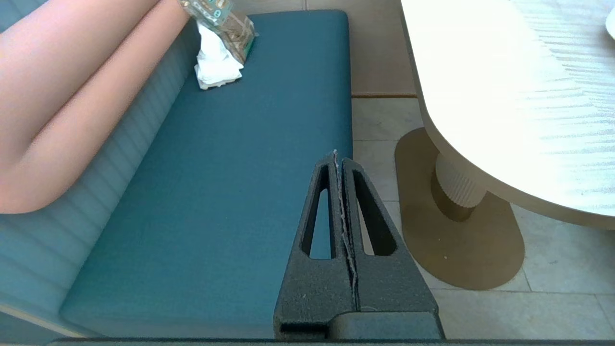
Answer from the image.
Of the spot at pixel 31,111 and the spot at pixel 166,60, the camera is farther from the spot at pixel 166,60.
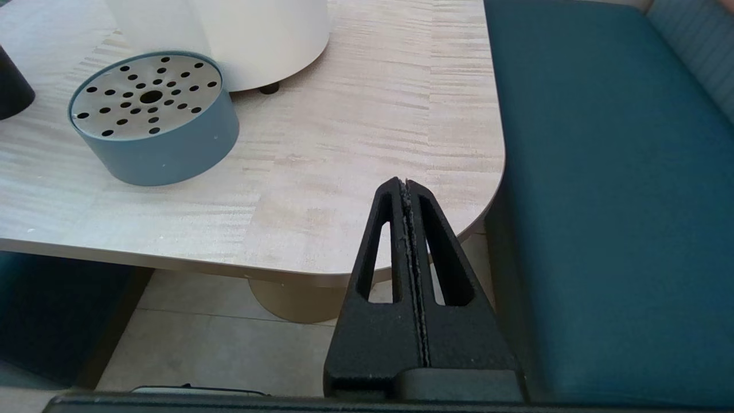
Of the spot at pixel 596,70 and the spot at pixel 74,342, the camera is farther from the spot at pixel 596,70.
